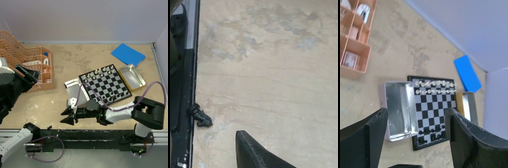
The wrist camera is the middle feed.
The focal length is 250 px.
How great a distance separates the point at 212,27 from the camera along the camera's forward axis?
382 millimetres

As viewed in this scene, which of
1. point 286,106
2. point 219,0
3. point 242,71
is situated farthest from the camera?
point 219,0

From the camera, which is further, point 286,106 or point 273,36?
point 273,36

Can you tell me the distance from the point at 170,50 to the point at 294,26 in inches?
7.06

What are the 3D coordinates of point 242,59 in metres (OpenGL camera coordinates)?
(-0.017, 0.032, -0.342)

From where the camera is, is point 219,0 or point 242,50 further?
point 219,0

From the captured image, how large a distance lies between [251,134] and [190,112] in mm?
73

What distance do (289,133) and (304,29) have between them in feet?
0.53

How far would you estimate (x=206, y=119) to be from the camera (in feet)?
0.92

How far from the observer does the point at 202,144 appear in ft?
0.88

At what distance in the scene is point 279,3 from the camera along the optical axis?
0.41 metres

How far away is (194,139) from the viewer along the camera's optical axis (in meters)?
0.27

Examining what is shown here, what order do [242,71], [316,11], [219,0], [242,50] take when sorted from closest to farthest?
[242,71]
[242,50]
[316,11]
[219,0]

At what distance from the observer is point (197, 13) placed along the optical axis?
15.89 inches

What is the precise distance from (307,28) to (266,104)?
0.14 meters

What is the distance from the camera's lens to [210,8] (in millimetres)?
409

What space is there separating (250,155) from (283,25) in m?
0.30

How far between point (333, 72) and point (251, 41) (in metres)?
0.11

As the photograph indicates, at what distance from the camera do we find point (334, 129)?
11.07 inches

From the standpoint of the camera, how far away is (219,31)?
1.234ft

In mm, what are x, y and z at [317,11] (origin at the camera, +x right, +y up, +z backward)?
(88, 103, -396)

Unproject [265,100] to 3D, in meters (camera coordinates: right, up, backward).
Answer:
(0.012, -0.020, -0.303)
